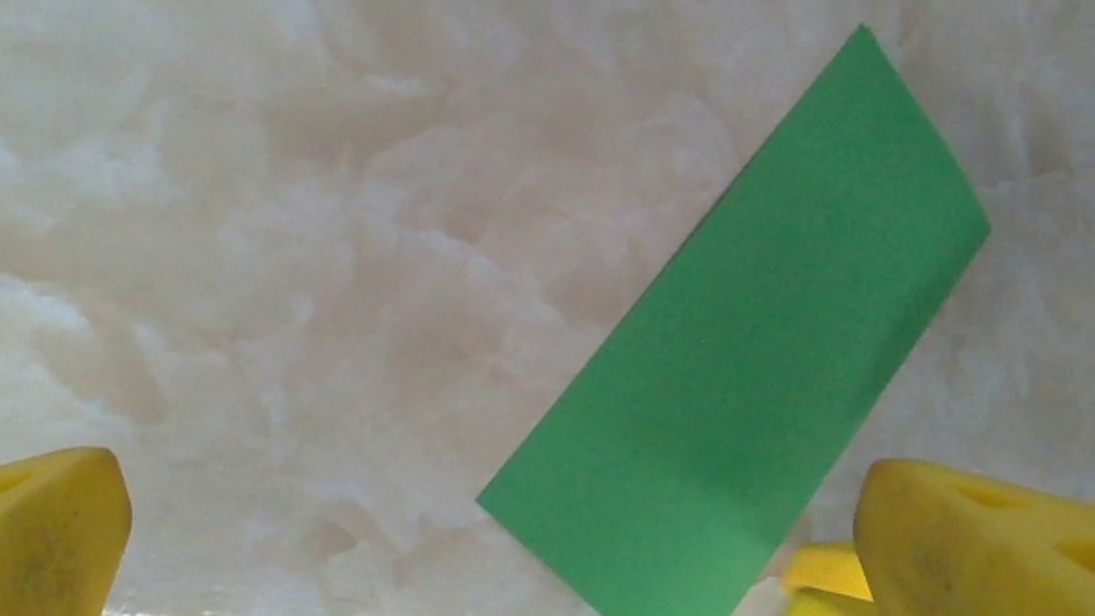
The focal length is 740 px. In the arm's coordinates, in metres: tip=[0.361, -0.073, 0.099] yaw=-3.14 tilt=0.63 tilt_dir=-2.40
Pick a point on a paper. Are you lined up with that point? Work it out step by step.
Paper: at (741, 368)
Where the gripper would land if lowered vertically: (314, 358)
Error right in the picture ≈ 0.132 m
Error up in the picture ≈ -0.015 m
Picture right, in the arm's axes = (cos(yaw), sin(yaw)) = (cos(-3.14), sin(-3.14)) = (-1.000, -0.002)
Picture up, in the arm's axes = (-sin(yaw), cos(yaw)) = (0.002, -1.000)
Move = error right × picture right + error up × picture up = 0.132 × (-1.000, -0.002) + (-0.015) × (0.002, -1.000) = (-0.132, 0.015) m
Target = tip + move = (0.361, -0.073) + (-0.132, 0.015) = (0.229, -0.058) m
Length of the move = √((-0.132)² + 0.015²) = 0.133 m
Lined up (within 0.02 m)? 0.133 ≥ 0.02, so no
